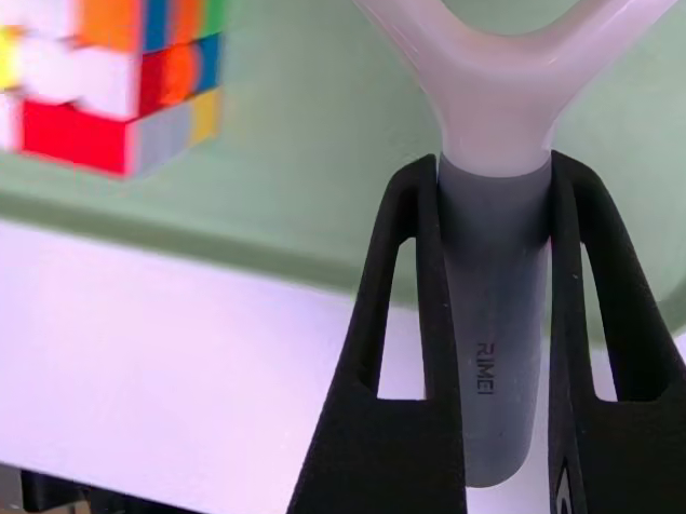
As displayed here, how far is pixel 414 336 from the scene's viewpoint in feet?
0.904

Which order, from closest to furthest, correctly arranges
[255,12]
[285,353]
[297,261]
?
1. [255,12]
2. [297,261]
3. [285,353]

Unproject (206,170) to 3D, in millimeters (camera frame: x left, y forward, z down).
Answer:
(50, 267, -33)

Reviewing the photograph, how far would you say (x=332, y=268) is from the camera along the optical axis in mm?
270

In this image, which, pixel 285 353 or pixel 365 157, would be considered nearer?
pixel 365 157

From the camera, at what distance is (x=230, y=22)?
0.241 metres

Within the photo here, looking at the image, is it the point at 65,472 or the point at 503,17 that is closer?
the point at 503,17

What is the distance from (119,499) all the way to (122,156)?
9.27 inches

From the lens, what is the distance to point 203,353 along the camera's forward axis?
308 millimetres

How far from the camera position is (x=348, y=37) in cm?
23.2

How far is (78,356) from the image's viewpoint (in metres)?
0.326

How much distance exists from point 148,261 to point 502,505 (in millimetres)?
175

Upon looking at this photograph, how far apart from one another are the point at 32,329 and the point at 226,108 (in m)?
0.145

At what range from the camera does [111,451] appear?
1.137ft

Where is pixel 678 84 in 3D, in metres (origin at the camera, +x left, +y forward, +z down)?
(-0.107, 0.210, -0.055)

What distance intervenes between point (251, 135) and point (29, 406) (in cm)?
18.2

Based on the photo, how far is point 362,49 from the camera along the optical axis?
9.16 inches
